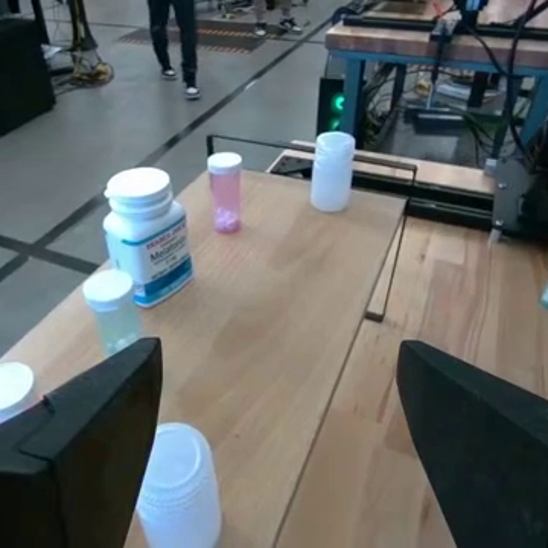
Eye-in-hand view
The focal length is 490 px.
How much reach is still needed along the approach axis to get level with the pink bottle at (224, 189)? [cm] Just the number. 29.4
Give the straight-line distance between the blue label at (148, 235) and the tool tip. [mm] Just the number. 217
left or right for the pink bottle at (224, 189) left
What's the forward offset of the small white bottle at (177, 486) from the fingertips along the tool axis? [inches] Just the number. 1.8
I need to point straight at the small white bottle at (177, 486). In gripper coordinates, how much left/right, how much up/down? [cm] 3.5 to the left / 7.7 down
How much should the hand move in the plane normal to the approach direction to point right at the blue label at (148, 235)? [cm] 7.2 to the left / 2.5 down
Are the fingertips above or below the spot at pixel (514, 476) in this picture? above
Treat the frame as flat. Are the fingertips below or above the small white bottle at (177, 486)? above
